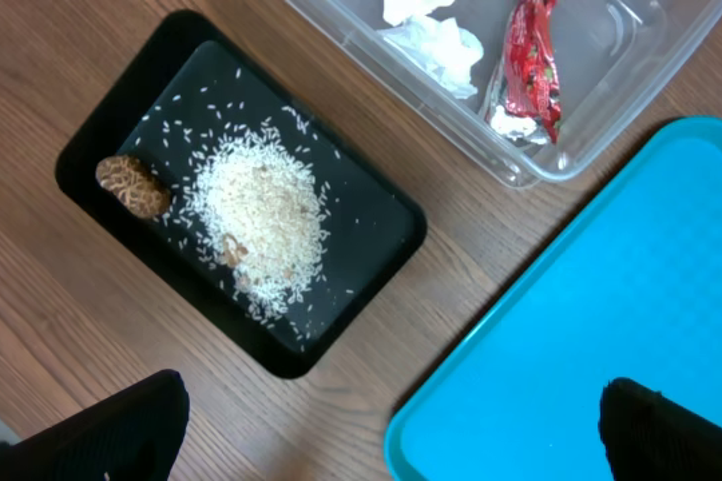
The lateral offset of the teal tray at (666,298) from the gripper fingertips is 9.3 in right.
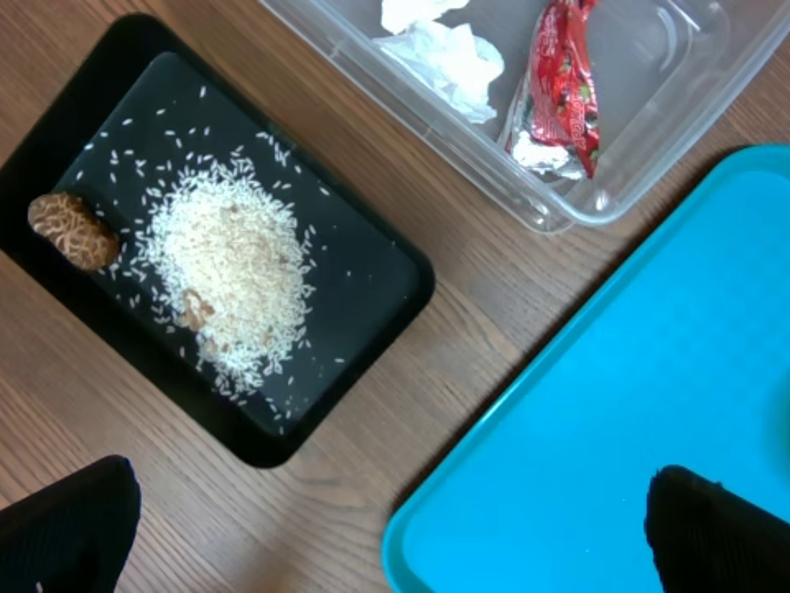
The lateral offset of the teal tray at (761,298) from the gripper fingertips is 10.1 in right.
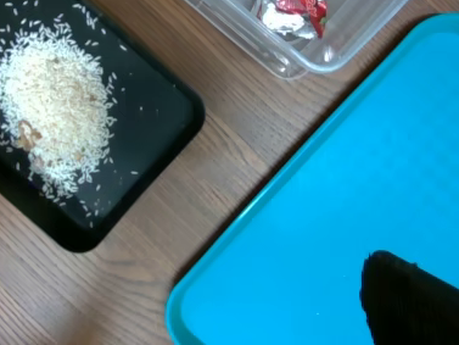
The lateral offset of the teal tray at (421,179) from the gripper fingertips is 9.3 in right.
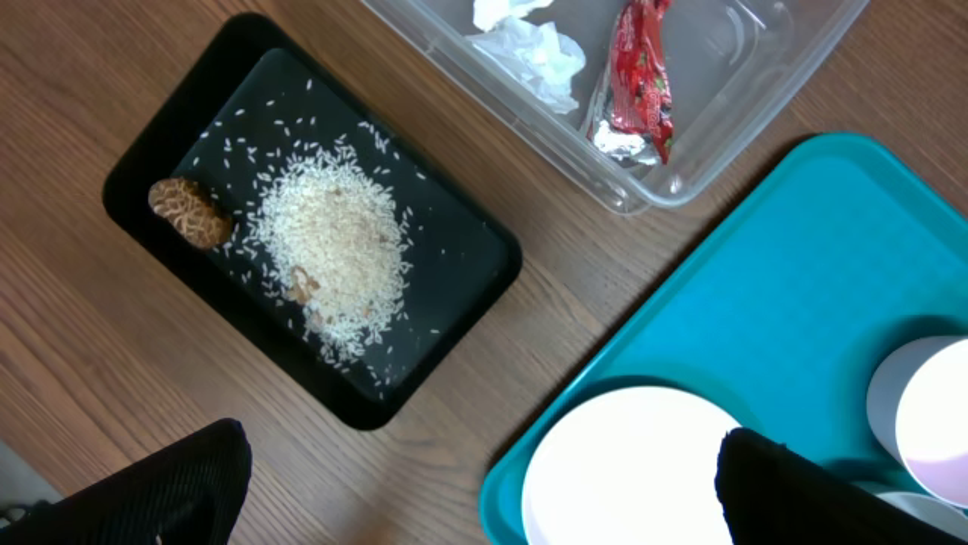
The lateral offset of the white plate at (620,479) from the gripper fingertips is 4.2 in right.
